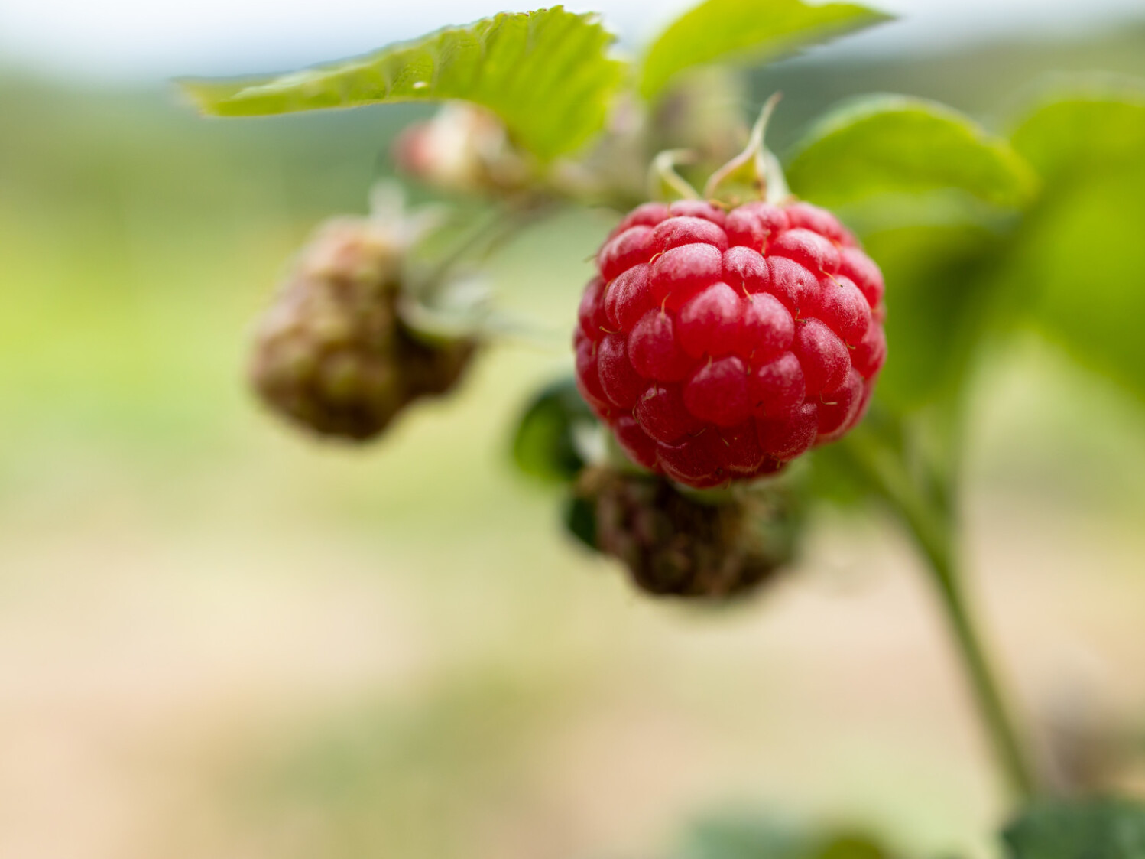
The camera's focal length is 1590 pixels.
- Can you estimate how wide the red raspberry at column 728, row 335 actually is (inches)?
- 0.7 inches.
- how long is the brown unripe berry at column 689, row 535
Measure in inches.
- 0.5 inches.
- What's the camera's distance to the brown unripe berry at column 689, row 535?
a. 6.6 inches
b. 4.3 inches
c. 2.8 inches
- b
